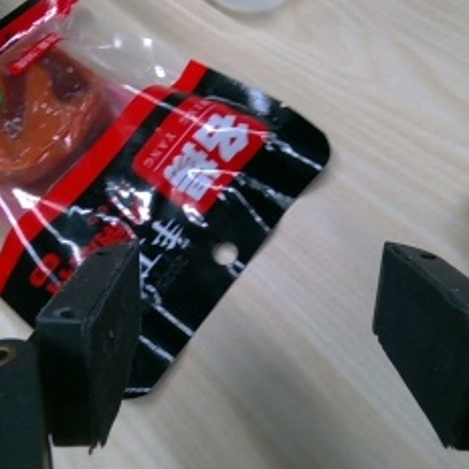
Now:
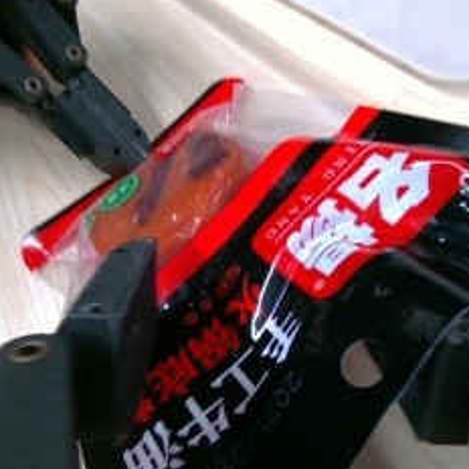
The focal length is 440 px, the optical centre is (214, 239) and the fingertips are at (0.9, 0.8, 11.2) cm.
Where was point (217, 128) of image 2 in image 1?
[66, 49]
